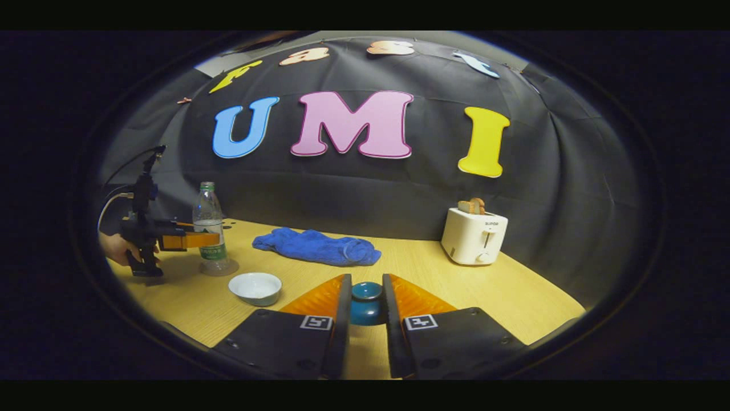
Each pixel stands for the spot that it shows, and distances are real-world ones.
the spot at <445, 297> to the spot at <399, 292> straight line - 0.269m
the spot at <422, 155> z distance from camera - 0.572m
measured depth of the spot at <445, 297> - 0.300m
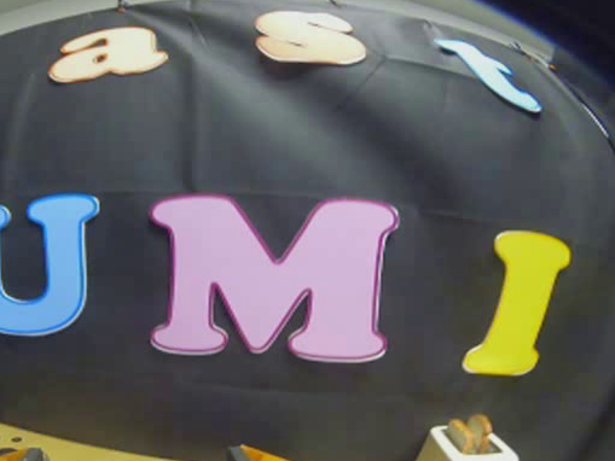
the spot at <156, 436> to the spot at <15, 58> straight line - 1.111m
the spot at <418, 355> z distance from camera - 0.655m
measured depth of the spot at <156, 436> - 0.593m
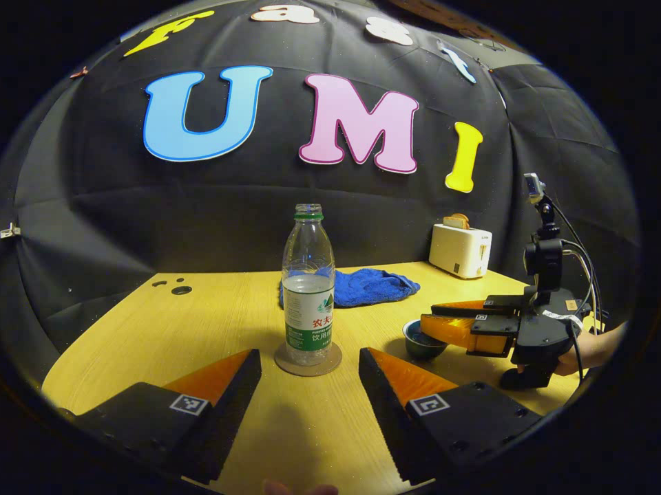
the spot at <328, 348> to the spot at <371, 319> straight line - 0.153m
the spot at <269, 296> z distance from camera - 0.471m
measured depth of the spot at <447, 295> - 0.506m
